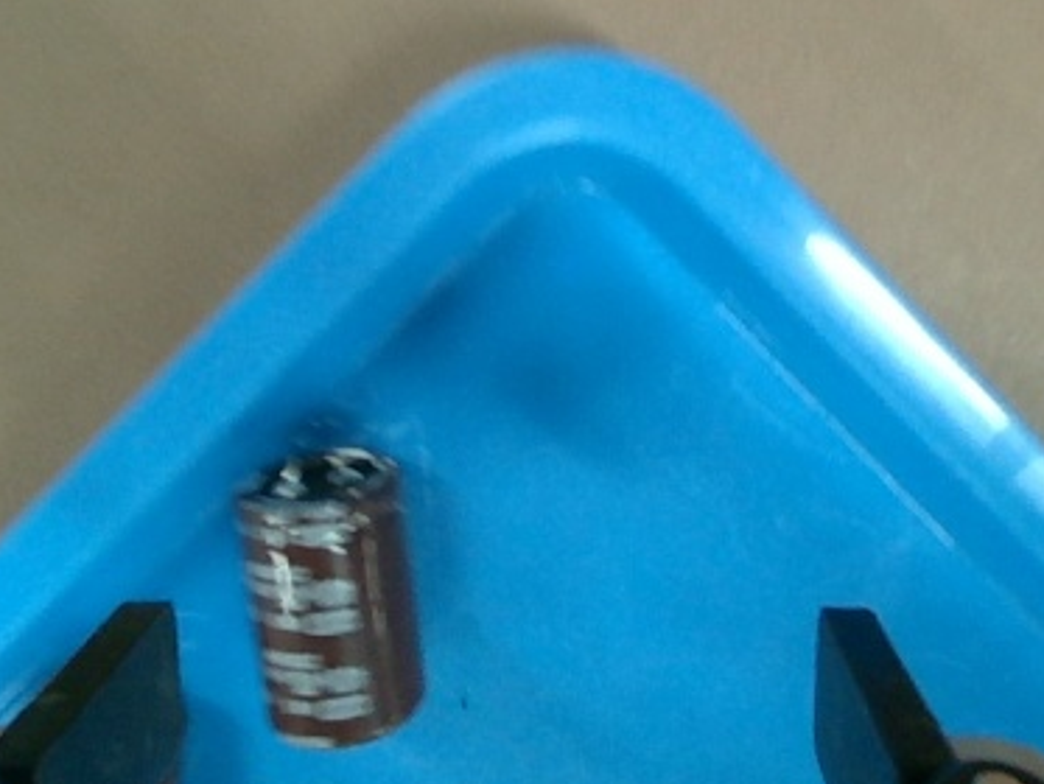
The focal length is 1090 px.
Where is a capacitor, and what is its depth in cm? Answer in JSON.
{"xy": [328, 586], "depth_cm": 17.5}
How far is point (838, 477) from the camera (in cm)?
20.9
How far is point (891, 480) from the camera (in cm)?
20.9
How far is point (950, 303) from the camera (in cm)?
20.5
